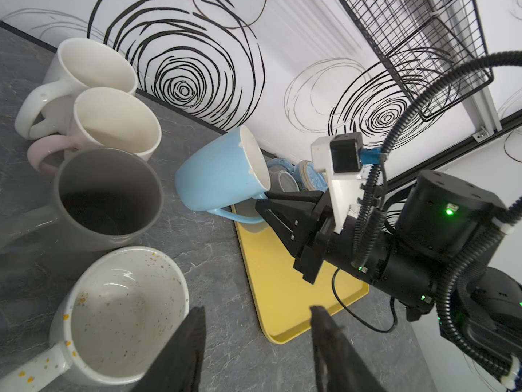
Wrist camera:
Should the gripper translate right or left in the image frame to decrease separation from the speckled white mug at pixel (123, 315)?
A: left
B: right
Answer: A
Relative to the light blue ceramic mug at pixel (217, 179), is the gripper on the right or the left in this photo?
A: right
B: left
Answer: A
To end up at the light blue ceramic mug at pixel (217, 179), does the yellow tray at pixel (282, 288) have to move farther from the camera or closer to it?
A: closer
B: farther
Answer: A
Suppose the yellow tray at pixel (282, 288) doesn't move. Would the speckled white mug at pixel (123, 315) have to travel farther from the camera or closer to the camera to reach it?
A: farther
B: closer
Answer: A
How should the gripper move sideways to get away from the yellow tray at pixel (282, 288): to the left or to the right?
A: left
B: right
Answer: A
